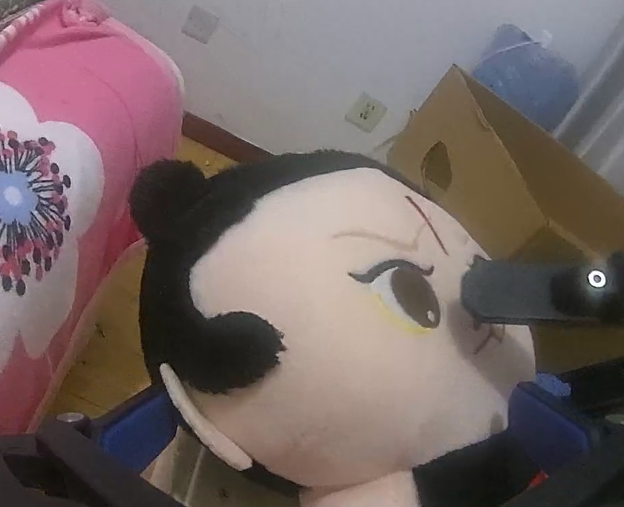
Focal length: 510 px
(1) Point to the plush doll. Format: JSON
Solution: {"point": [340, 342]}
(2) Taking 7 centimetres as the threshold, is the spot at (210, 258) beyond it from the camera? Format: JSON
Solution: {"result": true}
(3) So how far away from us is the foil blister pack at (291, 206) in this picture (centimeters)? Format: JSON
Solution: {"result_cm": null}
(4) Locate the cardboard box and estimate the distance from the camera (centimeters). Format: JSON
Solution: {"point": [510, 205], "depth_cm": 25.4}
